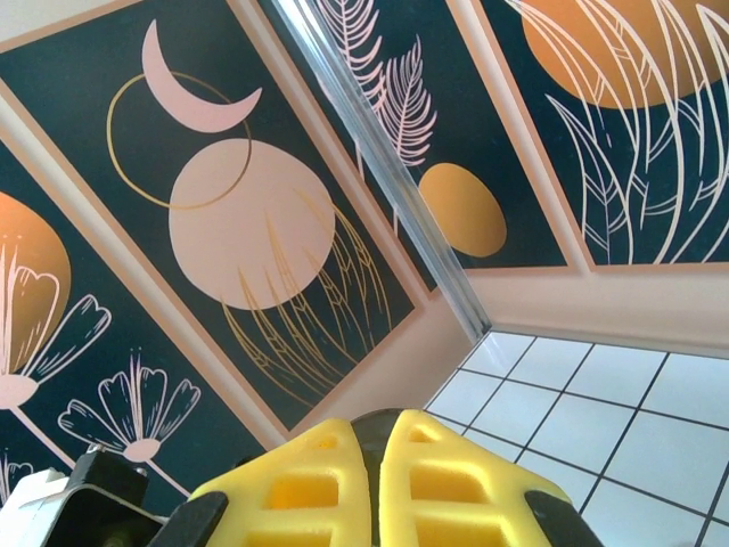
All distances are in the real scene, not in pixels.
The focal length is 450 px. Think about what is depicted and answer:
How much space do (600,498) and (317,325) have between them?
44.2 centimetres

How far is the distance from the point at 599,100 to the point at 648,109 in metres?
0.049

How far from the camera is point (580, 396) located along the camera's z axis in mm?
592

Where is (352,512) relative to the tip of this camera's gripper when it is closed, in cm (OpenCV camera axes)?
(-0.4, -0.4, -3.4)

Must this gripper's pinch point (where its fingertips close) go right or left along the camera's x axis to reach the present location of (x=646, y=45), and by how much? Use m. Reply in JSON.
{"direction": "right", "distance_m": 0.263}

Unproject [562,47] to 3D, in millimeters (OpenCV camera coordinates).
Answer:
(210, -244, 472)

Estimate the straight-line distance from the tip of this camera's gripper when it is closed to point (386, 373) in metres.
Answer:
0.713

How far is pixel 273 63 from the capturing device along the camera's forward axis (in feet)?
2.240

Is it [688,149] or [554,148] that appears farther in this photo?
[554,148]

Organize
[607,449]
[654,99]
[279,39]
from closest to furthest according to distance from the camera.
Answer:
[654,99]
[607,449]
[279,39]

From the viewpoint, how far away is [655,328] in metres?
0.605

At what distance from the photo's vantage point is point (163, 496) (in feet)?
1.969

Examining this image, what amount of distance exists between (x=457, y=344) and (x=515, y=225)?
0.962ft

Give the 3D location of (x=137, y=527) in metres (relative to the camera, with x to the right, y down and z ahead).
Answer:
(-0.065, 0.071, 0.127)

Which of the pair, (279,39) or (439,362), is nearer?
(279,39)

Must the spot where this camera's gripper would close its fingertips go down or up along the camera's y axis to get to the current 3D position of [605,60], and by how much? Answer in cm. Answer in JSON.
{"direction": "up", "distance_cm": 25.4}

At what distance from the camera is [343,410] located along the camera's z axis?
746mm

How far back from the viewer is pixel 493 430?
62.7cm

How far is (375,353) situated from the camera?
0.781 meters

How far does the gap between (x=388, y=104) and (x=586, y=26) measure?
0.320m

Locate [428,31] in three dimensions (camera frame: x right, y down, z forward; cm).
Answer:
(8.3, -31.6, 57.3)

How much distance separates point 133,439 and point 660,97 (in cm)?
72.3

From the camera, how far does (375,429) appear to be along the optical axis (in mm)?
84

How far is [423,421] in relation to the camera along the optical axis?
0.087 m

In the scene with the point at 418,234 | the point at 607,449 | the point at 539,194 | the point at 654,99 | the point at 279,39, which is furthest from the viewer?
the point at 418,234

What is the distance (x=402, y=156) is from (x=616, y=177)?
0.343m

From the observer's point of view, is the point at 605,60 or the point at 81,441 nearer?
the point at 605,60
